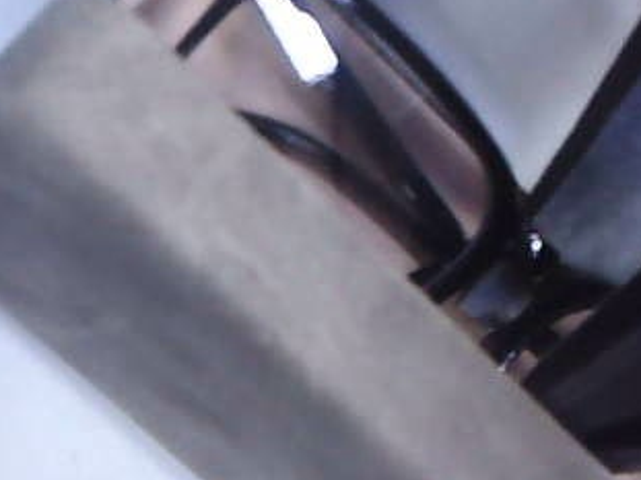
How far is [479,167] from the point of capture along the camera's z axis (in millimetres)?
186

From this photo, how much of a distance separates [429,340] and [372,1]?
0.09 meters

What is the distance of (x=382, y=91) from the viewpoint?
0.18m

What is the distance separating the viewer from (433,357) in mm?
115

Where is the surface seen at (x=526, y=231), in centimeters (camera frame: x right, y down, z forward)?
(3.7, -0.2, 17.2)

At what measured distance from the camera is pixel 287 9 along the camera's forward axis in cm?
17.4

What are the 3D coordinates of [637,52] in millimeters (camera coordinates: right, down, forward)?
(52, -31, 158)

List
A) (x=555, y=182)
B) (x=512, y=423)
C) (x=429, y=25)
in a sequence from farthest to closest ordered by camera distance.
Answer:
(x=429, y=25), (x=555, y=182), (x=512, y=423)

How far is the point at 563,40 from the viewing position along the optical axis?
0.21m

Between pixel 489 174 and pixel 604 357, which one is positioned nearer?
pixel 604 357

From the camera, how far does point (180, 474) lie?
0.565 feet

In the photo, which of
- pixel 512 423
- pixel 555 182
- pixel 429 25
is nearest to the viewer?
pixel 512 423

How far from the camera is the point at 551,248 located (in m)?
0.17

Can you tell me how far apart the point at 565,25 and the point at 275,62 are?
0.07 metres

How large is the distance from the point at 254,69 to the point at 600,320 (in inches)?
3.02

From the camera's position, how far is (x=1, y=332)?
0.16 m

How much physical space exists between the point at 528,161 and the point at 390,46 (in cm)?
4.3

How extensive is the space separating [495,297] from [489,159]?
0.03 m

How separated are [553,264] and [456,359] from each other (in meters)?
0.06

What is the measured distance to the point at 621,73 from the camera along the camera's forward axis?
0.527 ft

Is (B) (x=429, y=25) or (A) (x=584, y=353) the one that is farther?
(B) (x=429, y=25)

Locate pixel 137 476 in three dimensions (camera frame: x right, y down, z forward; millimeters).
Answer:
(-33, 43, 169)
